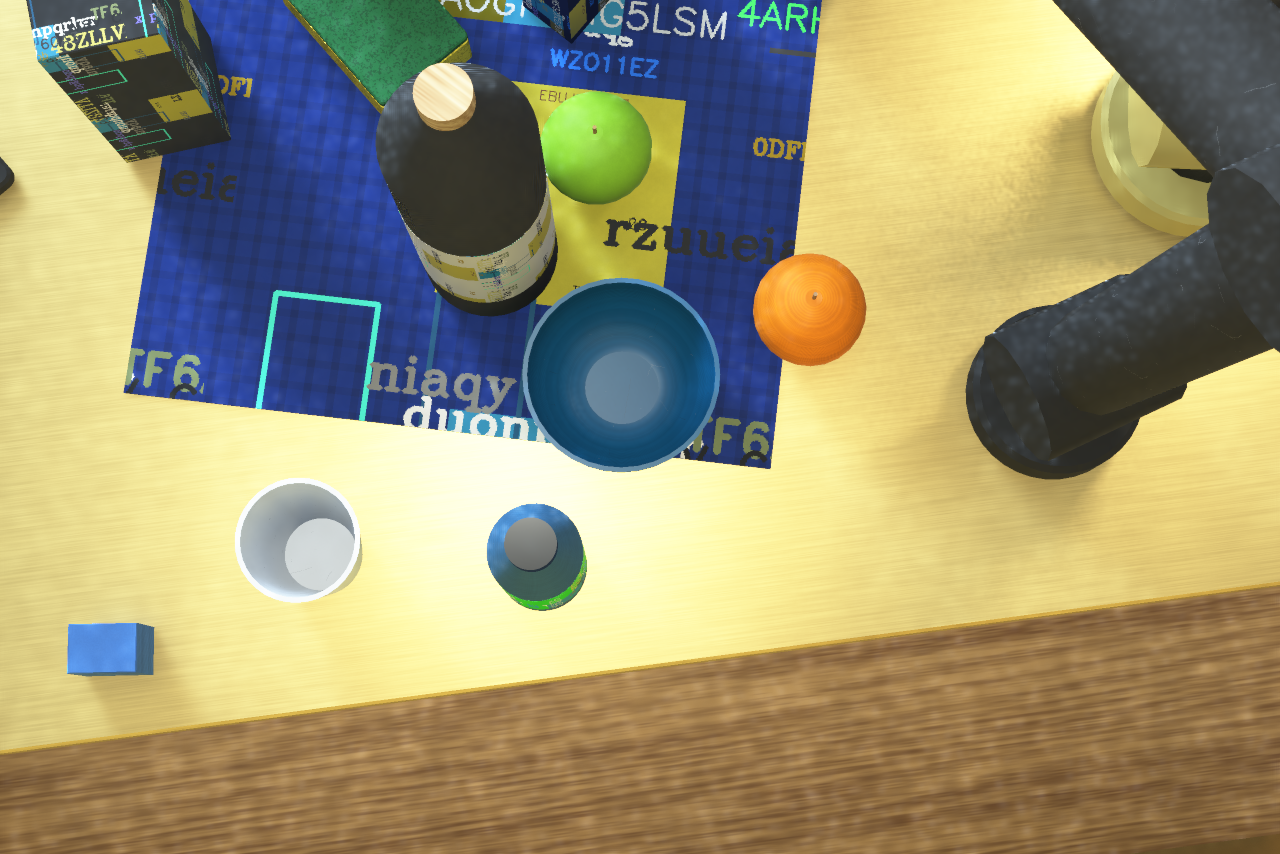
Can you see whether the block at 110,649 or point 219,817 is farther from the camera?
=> Point 219,817.
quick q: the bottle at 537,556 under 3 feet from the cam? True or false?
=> False.
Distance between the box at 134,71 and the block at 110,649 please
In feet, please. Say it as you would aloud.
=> One foot.
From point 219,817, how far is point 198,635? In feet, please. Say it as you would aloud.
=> Two feet.
